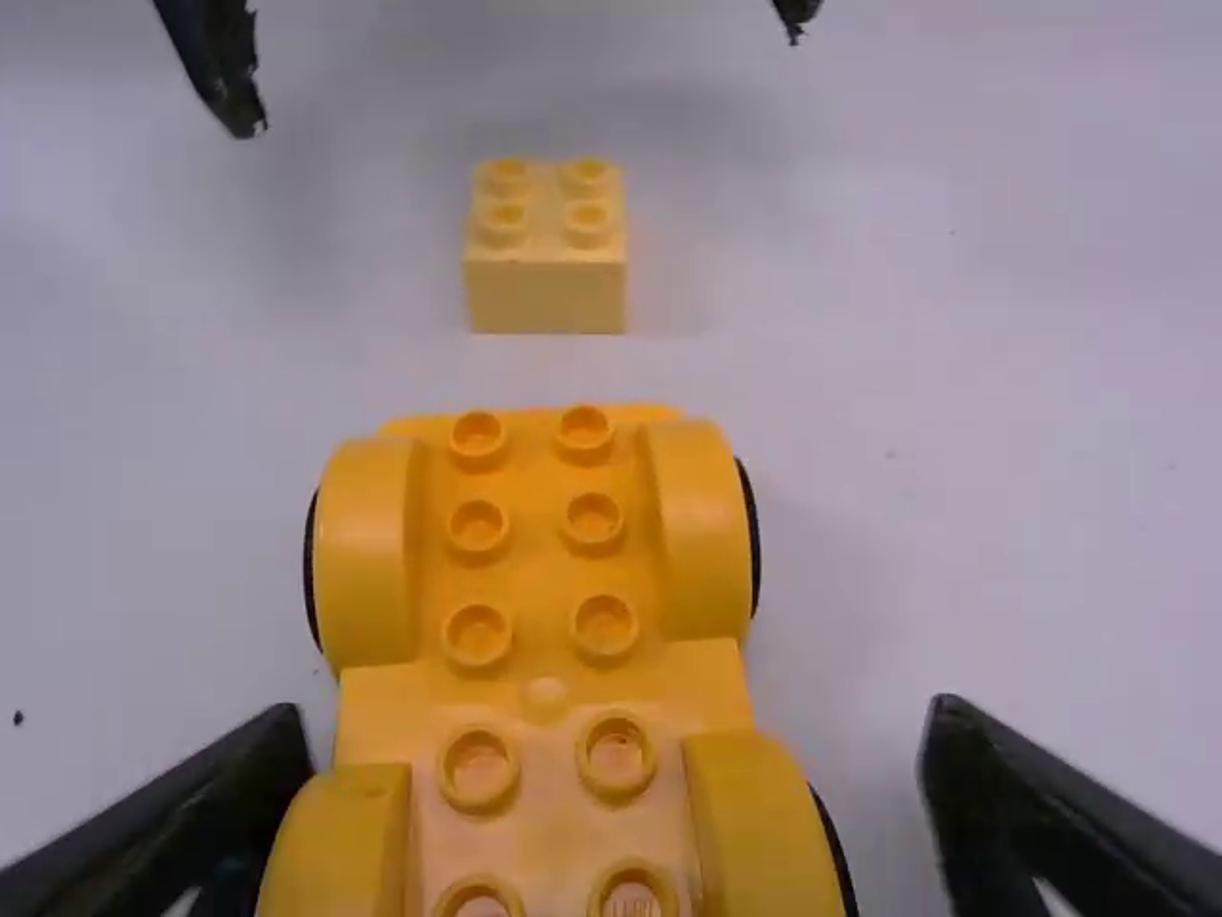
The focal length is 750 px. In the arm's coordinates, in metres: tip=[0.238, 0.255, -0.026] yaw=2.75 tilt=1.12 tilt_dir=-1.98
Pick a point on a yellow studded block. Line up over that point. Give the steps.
Yellow studded block: pixel (545, 258)
Going straight down, the gripper lands at: (618, 742)
Offset right in the picture ≈ -0.015 m
Offset up in the picture ≈ 0.090 m
Picture right, in the arm's axes = (cos(yaw), sin(yaw)) = (cos(2.75), sin(2.75)) = (-0.924, 0.382)
Picture up, in the arm's axes = (-sin(yaw), cos(yaw)) = (-0.382, -0.924)
Move = offset right × picture right + offset up × picture up = -0.015 × (-0.924, 0.382) + 0.090 × (-0.382, -0.924) = (-0.021, -0.089) m
Target = tip + move = (0.238, 0.255) + (-0.021, -0.089) = (0.217, 0.166) m
Length of the move = √((-0.021)² + (-0.089)²) = 0.091 m
Lined up already (within 0.02 m)? 0.091 ≥ 0.02, so no
